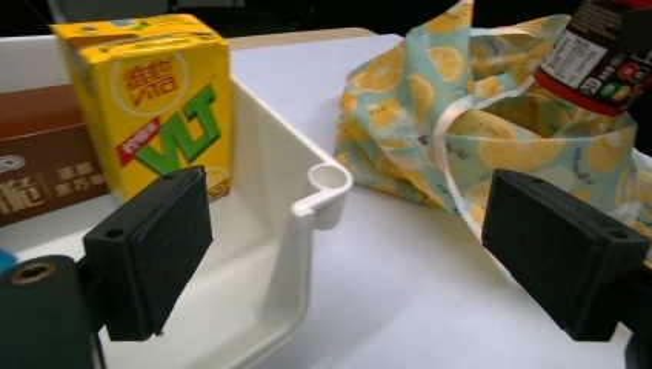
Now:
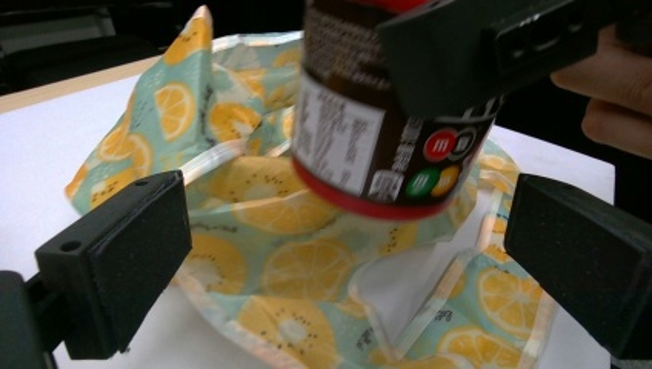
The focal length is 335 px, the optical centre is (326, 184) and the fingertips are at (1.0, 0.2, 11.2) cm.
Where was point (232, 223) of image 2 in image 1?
[469, 150]
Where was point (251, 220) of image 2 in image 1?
[483, 152]
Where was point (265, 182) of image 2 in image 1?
[486, 130]
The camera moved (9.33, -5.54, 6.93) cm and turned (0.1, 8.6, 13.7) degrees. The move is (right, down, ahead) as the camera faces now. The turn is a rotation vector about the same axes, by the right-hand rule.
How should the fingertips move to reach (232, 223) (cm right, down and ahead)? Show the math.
Same point in image 1: (469, 150)
Lens distortion: small
Corrected for the turn = (469, 150) rotated by (-0.1, -8.6, -13.7) degrees = (402, 127)
Parallax in x = 402 − 232 = 170 px
Pixels from centre = 402 − 326 = 76 px
Depth = (focal length × move right − pixels from centre × move ahead) / parallax = (335 × 9.33 − 76 × 6.93) / 170 = (3125.55 − 526.68) / 170 = 2598.87 / 170 = 15.3 cm
Right of the camera = (x − centre x) × depth / focal length = (232 − 326) × 15.3 / 335 = -4.3 cm
Down from the camera = (y − centre y) × depth / focal length = (223 − 184) × 15.3 / 335 = 1.8 cm
Offset = (right, down, depth) − fingertips = (-4.3, 1.8, 15.3) − (1.0, 0.2, 11.2) = (-5.3, 1.6, 4.1) cm
Would the fingertips close on that exact spot? no
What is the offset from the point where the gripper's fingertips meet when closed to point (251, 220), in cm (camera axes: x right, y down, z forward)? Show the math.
Same point in image 1: (483, 152)
Lens distortion: small
Corrected for the turn = (483, 152) rotated by (-0.1, -8.6, -13.7) degrees = (415, 126)
Parallax in x = 415 − 251 = 164 px
Pixels from centre = 415 − 326 = 89 px
Depth = (focal length × move right − pixels from centre × move ahead) / parallax = (335 × 9.33 − 89 × 6.93) / 164 = (3125.55 − 616.77) / 164 = 2508.78 / 164 = 15.3 cm
Right of the camera = (x − centre x) × depth / focal length = (251 − 326) × 15.3 / 335 = -3.4 cm
Down from the camera = (y − centre y) × depth / focal length = (220 − 184) × 15.3 / 335 = 1.6 cm
Offset = (right, down, depth) − fingertips = (-3.4, 1.6, 15.3) − (1.0, 0.2, 11.2) = (-4.4, 1.4, 4.1) cm
Would the fingertips close on that exact spot? no
